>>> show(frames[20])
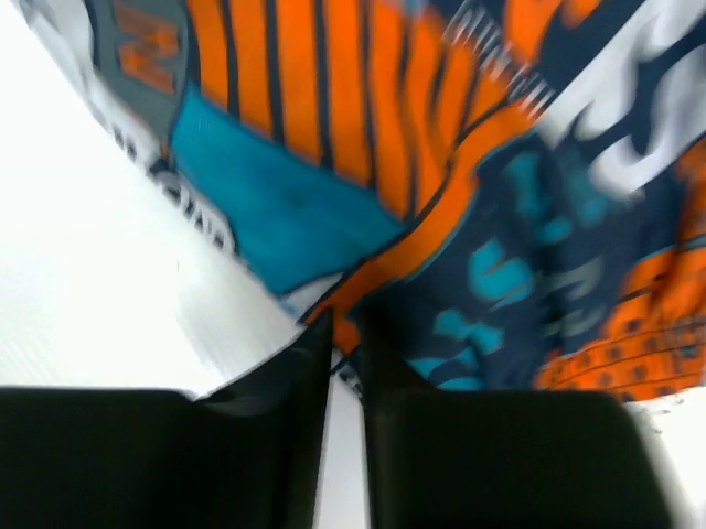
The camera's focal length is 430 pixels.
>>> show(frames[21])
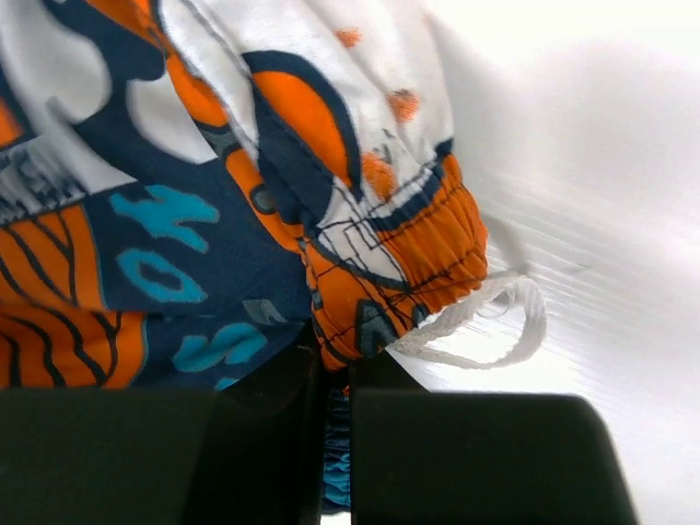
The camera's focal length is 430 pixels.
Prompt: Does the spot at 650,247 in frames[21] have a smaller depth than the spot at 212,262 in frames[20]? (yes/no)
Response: Yes.

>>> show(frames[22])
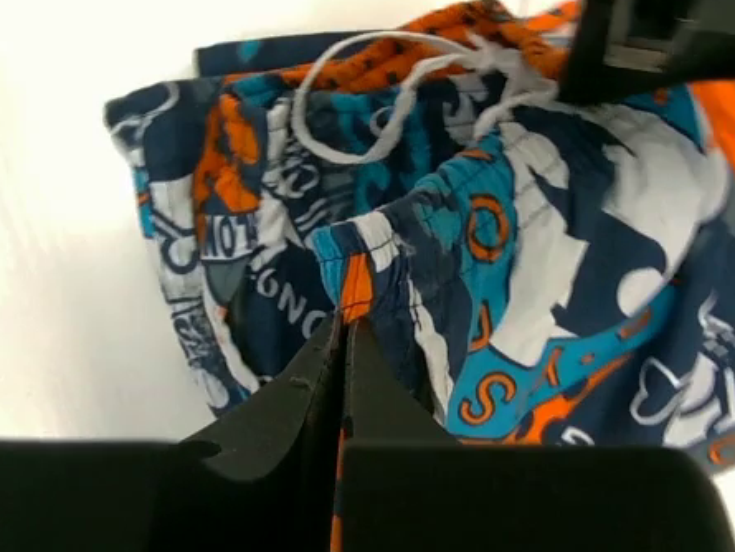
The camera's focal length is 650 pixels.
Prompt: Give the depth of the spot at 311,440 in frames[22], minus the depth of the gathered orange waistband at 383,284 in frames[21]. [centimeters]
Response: -2.8cm.

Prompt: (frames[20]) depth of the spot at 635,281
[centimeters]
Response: 16.0cm.

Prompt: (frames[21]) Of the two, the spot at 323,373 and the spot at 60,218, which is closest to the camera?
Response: The spot at 323,373.

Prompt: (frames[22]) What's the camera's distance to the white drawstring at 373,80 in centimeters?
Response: 23.4cm.

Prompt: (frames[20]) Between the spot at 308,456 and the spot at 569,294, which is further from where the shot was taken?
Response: The spot at 569,294.

